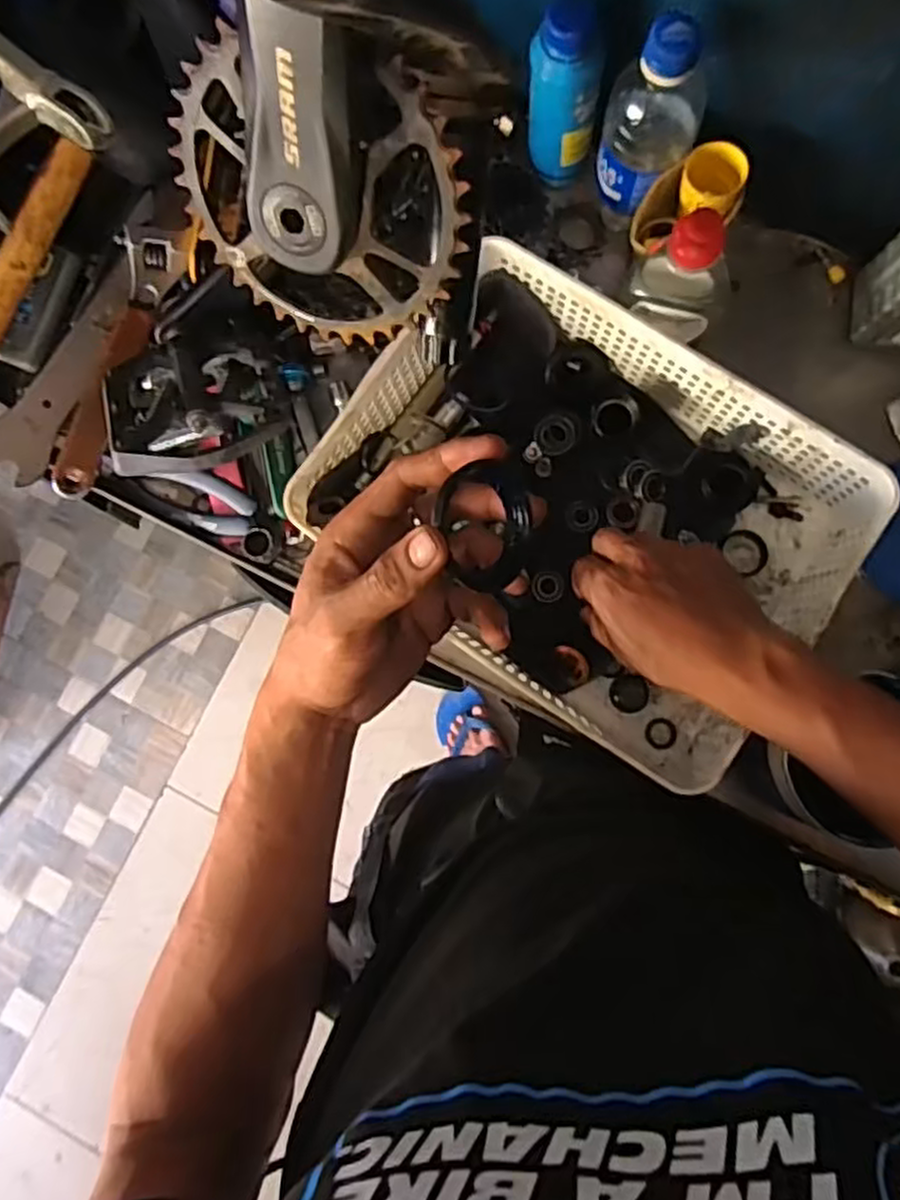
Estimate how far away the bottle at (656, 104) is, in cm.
49.9
